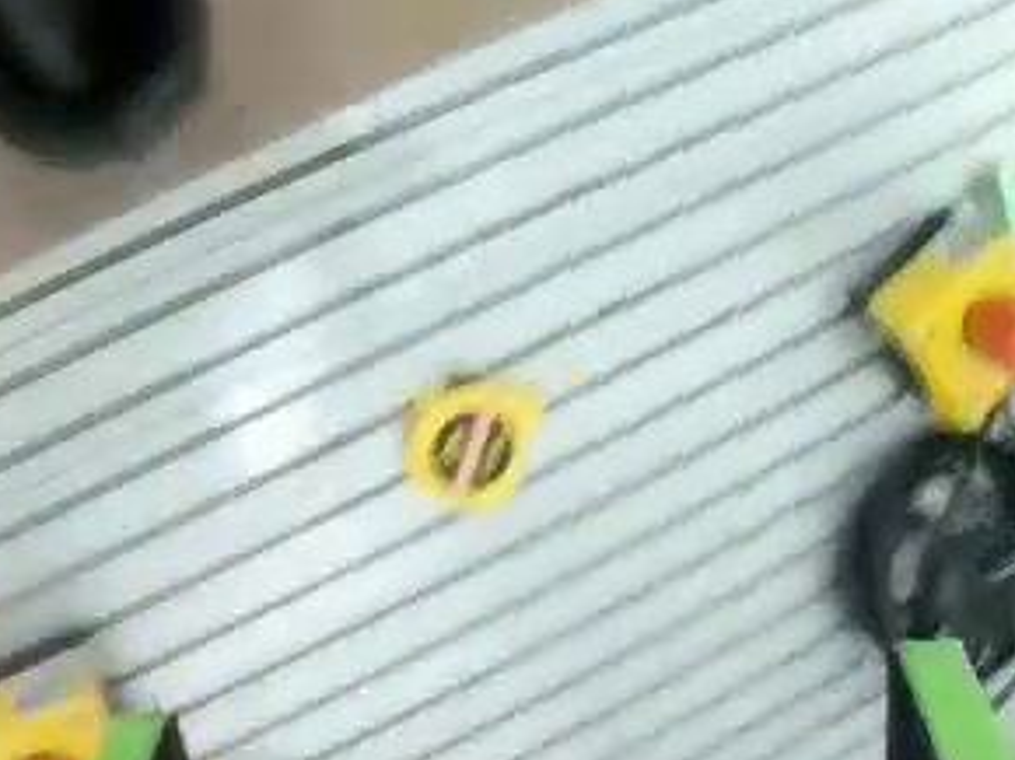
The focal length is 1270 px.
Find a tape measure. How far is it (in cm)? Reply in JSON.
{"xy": [470, 432], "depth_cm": 57.0}
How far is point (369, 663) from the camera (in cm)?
61.6
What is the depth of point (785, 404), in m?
0.654
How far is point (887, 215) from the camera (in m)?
0.640
